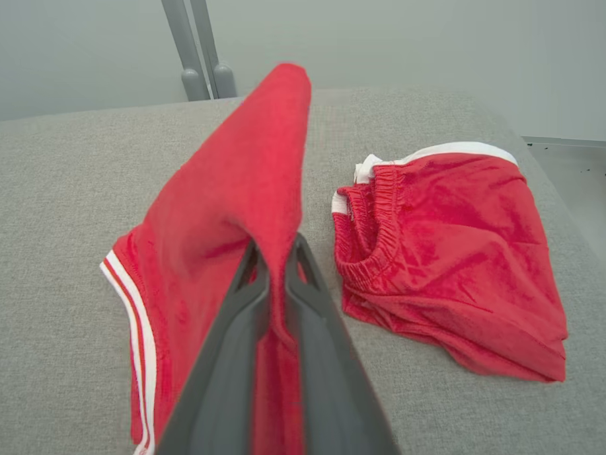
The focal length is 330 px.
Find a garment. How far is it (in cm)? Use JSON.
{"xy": [442, 252], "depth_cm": 23.4}
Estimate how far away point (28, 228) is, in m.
0.31
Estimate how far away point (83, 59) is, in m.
0.66
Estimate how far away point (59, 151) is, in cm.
37.9
